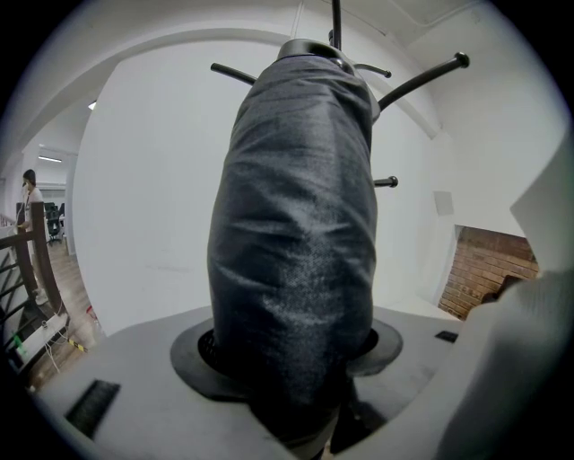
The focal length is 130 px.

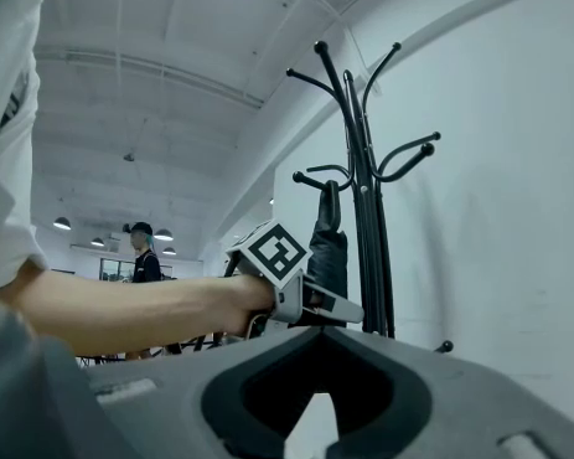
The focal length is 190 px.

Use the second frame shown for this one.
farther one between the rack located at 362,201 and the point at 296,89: the point at 296,89
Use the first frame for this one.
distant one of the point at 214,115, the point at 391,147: the point at 391,147
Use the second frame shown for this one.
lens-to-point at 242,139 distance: 318.0 centimetres
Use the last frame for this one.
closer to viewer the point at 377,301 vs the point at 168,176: the point at 377,301
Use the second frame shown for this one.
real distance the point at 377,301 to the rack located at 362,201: 17.6 centimetres
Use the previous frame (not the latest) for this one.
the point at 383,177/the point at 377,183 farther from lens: the point at 383,177
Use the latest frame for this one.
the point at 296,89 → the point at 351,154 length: 175.5 centimetres
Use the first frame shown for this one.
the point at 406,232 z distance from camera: 73.2 centimetres
